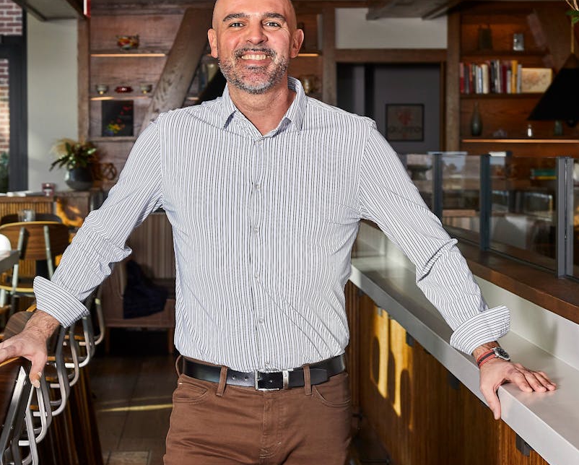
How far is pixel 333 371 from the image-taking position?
7.39ft

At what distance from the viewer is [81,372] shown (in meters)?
4.00

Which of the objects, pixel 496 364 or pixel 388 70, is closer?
pixel 496 364

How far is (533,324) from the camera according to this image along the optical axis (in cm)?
279

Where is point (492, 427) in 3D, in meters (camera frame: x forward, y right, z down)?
(2.74, 0.53, 0.52)

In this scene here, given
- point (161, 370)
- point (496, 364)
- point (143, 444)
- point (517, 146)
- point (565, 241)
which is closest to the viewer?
point (496, 364)

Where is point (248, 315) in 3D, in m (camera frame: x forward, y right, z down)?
(2.19, -0.09, 0.18)

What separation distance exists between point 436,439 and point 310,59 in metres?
7.94

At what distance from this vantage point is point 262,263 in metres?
2.19

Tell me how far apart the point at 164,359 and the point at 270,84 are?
19.6 feet

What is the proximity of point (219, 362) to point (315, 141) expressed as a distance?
0.52 meters

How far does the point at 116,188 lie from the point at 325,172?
476mm

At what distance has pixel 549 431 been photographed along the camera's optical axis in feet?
6.28

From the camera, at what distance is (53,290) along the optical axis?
2.19 m

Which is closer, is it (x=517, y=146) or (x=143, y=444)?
(x=143, y=444)

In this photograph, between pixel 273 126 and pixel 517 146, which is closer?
pixel 273 126

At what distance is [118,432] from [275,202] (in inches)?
147

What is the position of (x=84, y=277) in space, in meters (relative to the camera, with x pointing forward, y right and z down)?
(2.22, -0.45, 0.10)

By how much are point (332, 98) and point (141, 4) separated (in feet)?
7.49

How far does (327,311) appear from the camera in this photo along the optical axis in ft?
7.34

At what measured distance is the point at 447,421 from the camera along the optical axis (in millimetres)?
3355

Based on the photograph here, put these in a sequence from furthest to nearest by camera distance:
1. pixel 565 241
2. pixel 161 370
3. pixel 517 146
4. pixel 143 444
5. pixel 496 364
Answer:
1. pixel 517 146
2. pixel 161 370
3. pixel 143 444
4. pixel 565 241
5. pixel 496 364

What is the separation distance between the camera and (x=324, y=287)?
2231 mm
